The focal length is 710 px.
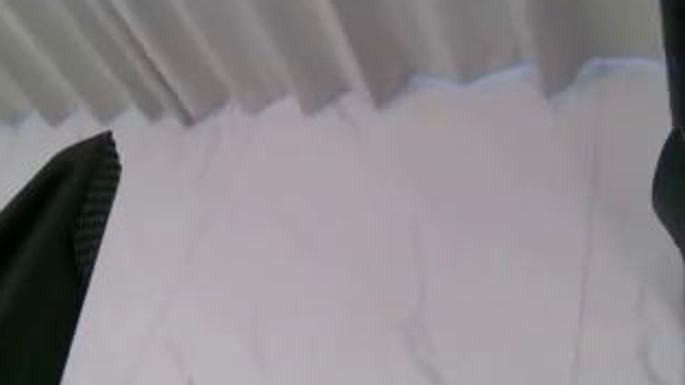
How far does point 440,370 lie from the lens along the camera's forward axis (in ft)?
3.73

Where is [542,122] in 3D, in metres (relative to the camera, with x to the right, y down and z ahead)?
(0.401, -0.141, 1.413)

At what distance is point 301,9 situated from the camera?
1.52 m

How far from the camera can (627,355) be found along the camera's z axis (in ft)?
3.42

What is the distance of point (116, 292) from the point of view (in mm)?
1517

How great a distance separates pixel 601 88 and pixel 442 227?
17.52 inches

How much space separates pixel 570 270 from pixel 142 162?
3.693ft

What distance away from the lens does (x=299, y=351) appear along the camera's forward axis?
1.25 m

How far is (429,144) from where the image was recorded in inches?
58.37

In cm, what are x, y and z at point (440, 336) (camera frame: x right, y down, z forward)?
(16.3, 23.7, 117.9)

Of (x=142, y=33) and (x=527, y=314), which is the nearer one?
(x=527, y=314)

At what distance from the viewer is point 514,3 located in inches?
52.95

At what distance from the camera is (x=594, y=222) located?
3.977ft

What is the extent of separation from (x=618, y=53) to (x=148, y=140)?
1180 millimetres

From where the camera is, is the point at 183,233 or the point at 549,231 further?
the point at 183,233

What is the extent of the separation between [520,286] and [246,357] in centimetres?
50.1

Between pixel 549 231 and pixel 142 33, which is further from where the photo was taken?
pixel 142 33

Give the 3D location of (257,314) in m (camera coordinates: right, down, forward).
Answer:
(-0.160, 0.230, 1.340)

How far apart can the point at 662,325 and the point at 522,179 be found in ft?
1.24

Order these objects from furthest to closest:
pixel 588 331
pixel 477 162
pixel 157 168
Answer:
pixel 157 168
pixel 477 162
pixel 588 331

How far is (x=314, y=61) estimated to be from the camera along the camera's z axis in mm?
1613

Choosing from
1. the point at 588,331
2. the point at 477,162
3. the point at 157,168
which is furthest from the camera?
the point at 157,168

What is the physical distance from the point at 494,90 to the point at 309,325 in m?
0.65
